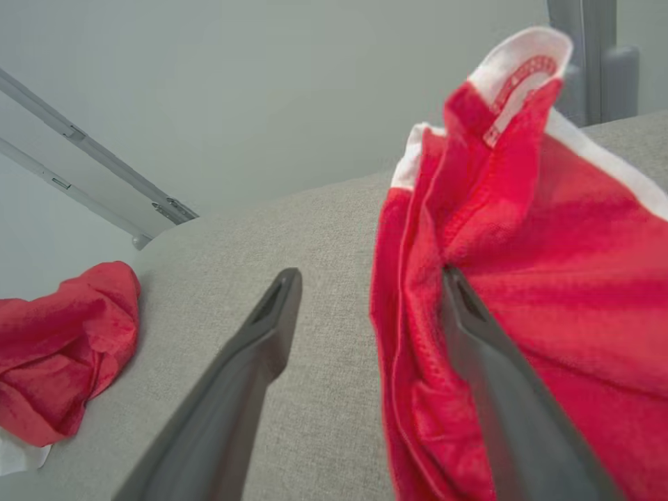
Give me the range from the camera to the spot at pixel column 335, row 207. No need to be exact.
Approximately 31 cm.

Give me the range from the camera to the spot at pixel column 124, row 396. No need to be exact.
Approximately 32 cm.

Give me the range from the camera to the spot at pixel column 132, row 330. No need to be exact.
Approximately 35 cm.

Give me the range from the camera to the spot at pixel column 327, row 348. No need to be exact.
Approximately 22 cm.

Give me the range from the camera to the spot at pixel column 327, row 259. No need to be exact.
Approximately 27 cm.

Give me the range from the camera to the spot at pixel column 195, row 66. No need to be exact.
Approximately 60 cm.

